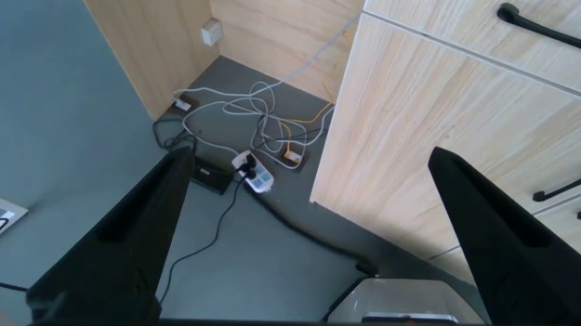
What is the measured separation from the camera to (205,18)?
3.536ft

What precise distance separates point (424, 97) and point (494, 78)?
0.095m

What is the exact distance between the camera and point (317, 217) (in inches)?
38.15

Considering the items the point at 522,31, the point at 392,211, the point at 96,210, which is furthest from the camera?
the point at 96,210

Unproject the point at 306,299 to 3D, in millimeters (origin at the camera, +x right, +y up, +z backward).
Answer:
(44, -390, -855)

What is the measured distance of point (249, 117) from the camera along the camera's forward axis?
111.3 cm

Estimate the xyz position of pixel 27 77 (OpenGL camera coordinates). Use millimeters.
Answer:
(-995, 323, -1143)

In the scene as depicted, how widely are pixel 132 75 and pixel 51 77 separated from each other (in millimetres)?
484

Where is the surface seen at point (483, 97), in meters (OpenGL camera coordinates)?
(0.271, 0.091, -0.425)

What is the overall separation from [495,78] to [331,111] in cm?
75.9

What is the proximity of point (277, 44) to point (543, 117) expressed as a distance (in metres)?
0.833

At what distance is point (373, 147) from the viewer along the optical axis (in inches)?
24.41

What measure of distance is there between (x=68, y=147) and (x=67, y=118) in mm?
124

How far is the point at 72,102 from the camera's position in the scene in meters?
1.103

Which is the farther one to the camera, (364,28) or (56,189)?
(56,189)

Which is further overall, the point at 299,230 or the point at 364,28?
the point at 299,230

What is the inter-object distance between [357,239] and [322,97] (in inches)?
21.06

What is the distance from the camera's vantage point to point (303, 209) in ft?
3.213

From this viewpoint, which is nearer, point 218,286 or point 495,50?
point 495,50

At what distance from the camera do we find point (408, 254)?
931 mm

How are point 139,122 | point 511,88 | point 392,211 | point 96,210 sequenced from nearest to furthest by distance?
point 511,88, point 392,211, point 96,210, point 139,122

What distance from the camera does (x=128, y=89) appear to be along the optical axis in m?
1.149

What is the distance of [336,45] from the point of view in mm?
949
